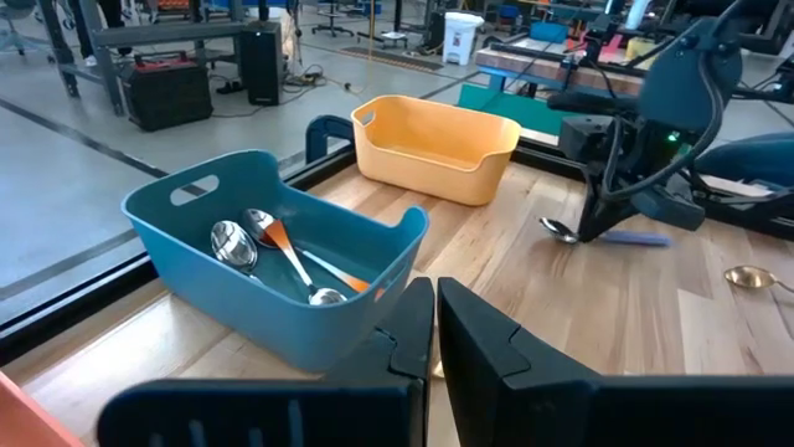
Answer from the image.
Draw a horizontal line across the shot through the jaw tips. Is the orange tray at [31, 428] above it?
No.
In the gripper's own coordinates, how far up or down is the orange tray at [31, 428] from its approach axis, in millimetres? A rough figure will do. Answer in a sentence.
In the tool frame, the vertical correction needed to align with the orange tray at [31, 428] is 101 mm down.
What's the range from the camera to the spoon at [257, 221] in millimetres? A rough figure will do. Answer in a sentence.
As far as I can tell, the spoon at [257, 221] is 380 mm from the camera.
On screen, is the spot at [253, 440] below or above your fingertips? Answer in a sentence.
In the picture, the spot at [253, 440] is below the fingertips.
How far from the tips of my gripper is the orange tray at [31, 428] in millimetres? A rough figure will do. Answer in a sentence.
The straight-line distance between the gripper tips and the orange tray at [31, 428] is 219 mm.
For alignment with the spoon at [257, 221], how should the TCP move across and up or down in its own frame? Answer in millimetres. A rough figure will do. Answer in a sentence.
Aligning the claw with the spoon at [257, 221] in the gripper's own frame takes 146 mm to the left and 69 mm down.
